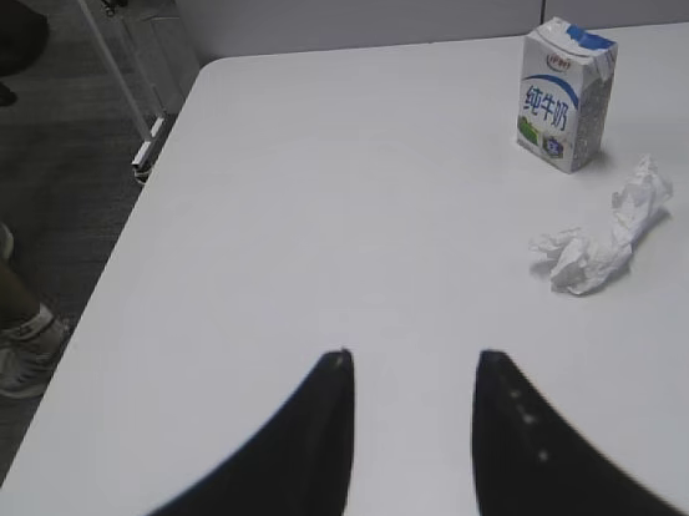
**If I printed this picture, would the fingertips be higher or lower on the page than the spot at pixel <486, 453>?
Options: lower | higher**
higher

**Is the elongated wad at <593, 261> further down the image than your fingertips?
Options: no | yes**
no

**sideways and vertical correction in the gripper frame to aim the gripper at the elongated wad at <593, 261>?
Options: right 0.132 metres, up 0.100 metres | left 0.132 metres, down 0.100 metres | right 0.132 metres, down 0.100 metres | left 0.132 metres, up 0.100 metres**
right 0.132 metres, down 0.100 metres

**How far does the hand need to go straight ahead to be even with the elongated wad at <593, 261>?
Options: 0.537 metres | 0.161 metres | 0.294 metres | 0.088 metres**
0.294 metres

